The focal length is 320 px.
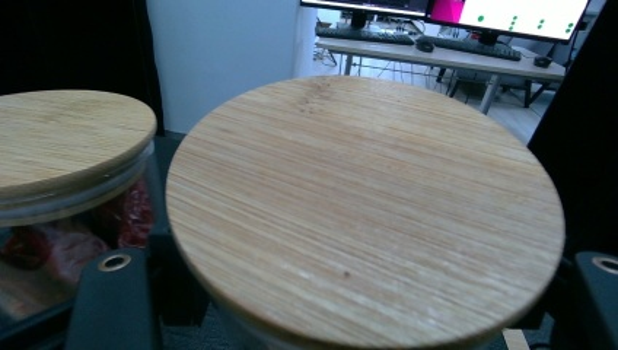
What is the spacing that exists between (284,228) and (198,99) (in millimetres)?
1716

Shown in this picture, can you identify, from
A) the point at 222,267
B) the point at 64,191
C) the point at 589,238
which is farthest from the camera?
the point at 589,238

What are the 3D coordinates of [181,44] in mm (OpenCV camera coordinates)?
(-598, -614, 1484)

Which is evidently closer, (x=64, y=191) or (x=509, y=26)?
(x=64, y=191)

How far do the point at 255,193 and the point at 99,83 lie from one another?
1565 millimetres

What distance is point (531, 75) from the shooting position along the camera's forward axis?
3.873 feet

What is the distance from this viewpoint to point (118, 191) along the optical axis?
3.78 inches

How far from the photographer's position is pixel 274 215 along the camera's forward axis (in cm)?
6.8

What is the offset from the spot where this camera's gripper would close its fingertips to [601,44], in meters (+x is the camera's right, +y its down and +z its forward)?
(0.834, -0.383, 0.798)

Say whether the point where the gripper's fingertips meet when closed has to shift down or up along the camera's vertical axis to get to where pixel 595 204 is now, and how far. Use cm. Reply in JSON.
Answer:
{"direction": "down", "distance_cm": 9.0}

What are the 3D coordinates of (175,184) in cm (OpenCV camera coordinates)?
(-3.1, 0.2, 7.4)

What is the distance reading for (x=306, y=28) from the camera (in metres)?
1.506

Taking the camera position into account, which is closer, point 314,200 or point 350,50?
point 314,200

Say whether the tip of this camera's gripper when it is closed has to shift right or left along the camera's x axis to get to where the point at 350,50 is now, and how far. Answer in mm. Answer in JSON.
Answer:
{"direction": "right", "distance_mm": 153}

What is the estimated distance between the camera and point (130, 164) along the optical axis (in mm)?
95

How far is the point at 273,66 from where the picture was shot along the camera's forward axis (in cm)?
147.1

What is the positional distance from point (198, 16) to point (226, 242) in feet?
5.215

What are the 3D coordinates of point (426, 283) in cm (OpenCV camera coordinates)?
(2.1, 2.0, 5.7)

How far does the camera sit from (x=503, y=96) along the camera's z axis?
3199mm

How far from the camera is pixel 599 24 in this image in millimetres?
905

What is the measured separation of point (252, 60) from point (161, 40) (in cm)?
44.9

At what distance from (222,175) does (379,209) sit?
3.7cm

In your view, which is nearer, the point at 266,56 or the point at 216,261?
the point at 216,261

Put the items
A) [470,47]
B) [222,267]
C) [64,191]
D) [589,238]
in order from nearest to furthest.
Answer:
[222,267] → [64,191] → [589,238] → [470,47]

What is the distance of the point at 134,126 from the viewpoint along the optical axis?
105 mm

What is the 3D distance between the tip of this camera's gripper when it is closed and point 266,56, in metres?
1.461

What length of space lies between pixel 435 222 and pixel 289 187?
33mm
